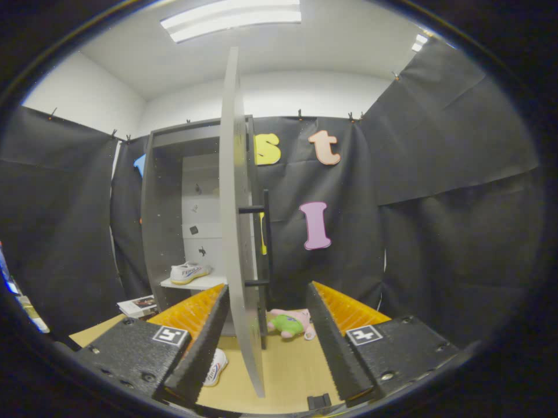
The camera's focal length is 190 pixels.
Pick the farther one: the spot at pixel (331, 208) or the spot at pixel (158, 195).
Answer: The more distant is the spot at pixel (331, 208).
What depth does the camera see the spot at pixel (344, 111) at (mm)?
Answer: 1377 mm from the camera.
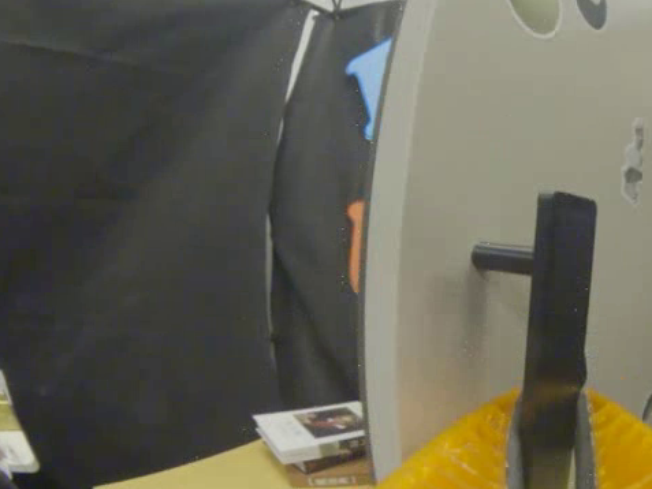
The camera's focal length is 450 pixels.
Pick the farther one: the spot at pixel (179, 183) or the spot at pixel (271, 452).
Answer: The more distant is the spot at pixel (179, 183).
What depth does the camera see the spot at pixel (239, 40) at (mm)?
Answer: 1212 mm from the camera.
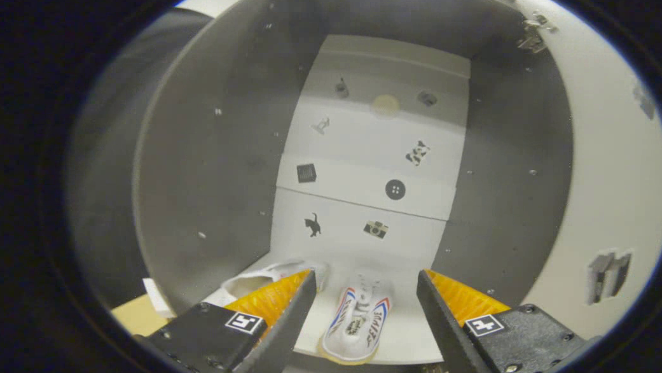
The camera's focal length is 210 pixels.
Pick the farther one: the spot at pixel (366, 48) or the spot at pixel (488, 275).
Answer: The more distant is the spot at pixel (366, 48).
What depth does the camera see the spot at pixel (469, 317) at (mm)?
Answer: 66 mm from the camera.
